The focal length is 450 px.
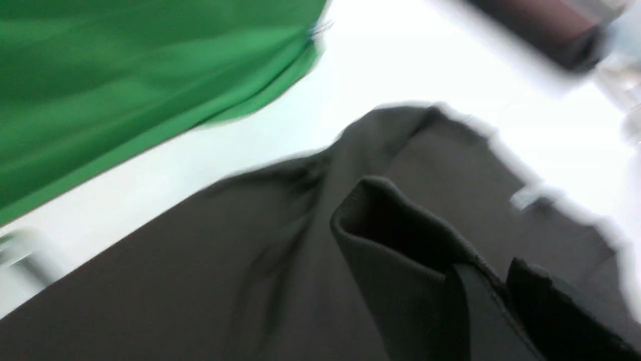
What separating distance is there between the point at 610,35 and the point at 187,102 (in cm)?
85.6

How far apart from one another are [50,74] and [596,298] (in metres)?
0.55

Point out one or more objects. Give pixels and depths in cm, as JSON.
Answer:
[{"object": "ribbed cuff", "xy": [385, 240], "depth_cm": 14.7}]

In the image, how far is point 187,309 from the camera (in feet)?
1.07

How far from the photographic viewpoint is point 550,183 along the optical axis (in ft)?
2.00

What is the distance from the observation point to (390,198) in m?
0.14

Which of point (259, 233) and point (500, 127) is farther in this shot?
point (500, 127)

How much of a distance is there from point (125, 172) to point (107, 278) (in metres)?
0.10

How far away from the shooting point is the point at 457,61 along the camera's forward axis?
2.319 ft

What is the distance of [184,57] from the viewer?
366mm

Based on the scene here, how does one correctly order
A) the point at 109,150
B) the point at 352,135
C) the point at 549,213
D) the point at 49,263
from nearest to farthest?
1. the point at 49,263
2. the point at 109,150
3. the point at 352,135
4. the point at 549,213

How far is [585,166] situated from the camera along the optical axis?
66.8cm

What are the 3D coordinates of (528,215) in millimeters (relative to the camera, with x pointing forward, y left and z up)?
(546, -247, -36)

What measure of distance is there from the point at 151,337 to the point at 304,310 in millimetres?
115

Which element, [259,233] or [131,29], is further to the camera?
[259,233]

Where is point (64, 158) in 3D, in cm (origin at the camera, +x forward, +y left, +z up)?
(32.7, 18.6, 2.0)

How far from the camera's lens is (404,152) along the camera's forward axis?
1.704 feet

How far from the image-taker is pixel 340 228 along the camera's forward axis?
0.472ft
